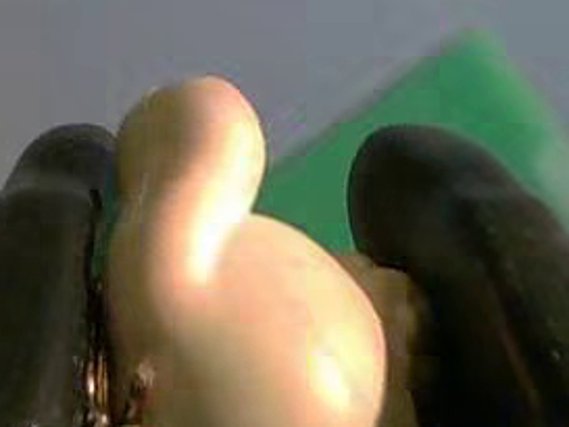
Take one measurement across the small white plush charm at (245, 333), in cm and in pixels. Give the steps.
Real size: about 2.5 cm
Edge pixels: (111, 333), (403, 333)
Size in pixels = 403 - 111 = 292 px
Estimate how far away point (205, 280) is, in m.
0.068
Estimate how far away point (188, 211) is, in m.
0.073
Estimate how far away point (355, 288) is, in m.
0.072
